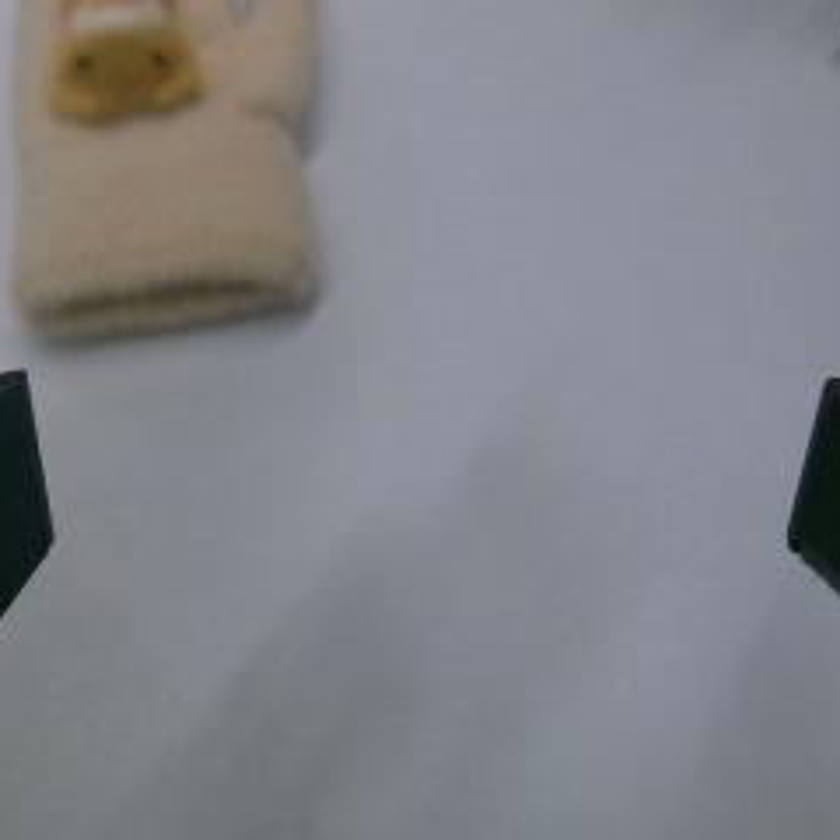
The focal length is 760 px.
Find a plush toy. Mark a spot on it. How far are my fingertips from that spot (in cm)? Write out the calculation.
Where the fingertips would meet: at (404, 387), depth ≈ 10.8 cm
Plush toy: at (127, 71), depth ≈ 20.3 cm
Forward = object depth - fingertip depth = 20.3 - 10.8 = 9.5 cm
Right of the fingertips ≈ -7.0 cm
Down from the fingertips ≈ -8.9 cm
Straight-line distance = sqrt(forward^2 + right^2 + down^2) = sqrt(9.5^2 + (-7.0)^2 + (-8.9)^2) = 14.8 cm
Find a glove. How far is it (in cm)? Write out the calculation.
Pixel: (162, 232)
Opposite edges: (22, 169), (299, 169)
Apparent span = 299 - 22 = 277 px
Physical span ≈ 7.1 cm
Distance = focal length * physical span / apparent span = 760 * 7.1 / 277 = 19.5 cm
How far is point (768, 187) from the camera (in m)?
0.21
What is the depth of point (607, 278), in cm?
19.7
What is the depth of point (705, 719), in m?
0.14
